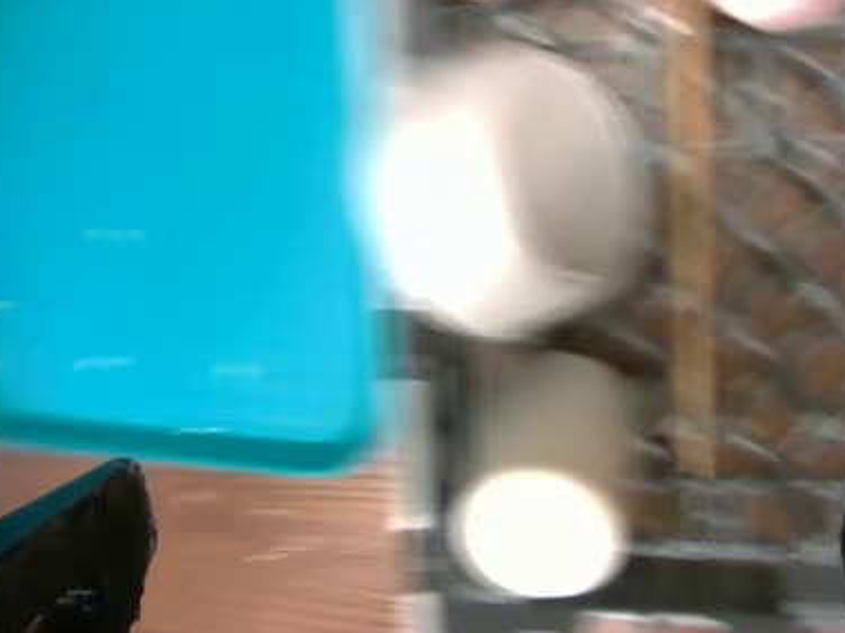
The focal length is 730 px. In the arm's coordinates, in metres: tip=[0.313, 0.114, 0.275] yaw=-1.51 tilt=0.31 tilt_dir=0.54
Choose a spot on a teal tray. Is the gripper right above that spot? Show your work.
Teal tray: pixel (123, 150)
Where the gripper would land: (565, 261)
Offset right in the image ~ -0.255 m
Offset up in the image ~ 0.033 m
Image right, in the arm's axes = (cos(yaw), sin(yaw)) = (cos(-1.51), sin(-1.51)) = (0.061, -0.998)
Image up, in the arm's axes = (-sin(yaw), cos(yaw)) = (0.998, 0.061)
Move = offset right * image right + offset up * image up = -0.255 * (0.061, -0.998) + 0.033 * (0.998, 0.061) = (0.017, 0.257) m
Target = tip + move = (0.313, 0.114) + (0.017, 0.257) = (0.330, 0.371) m
Length of the move = sqrt(0.017**2 + 0.257**2) = 0.258 m
Lined up (within 0.02 m)? 0.258 >= 0.02, so no
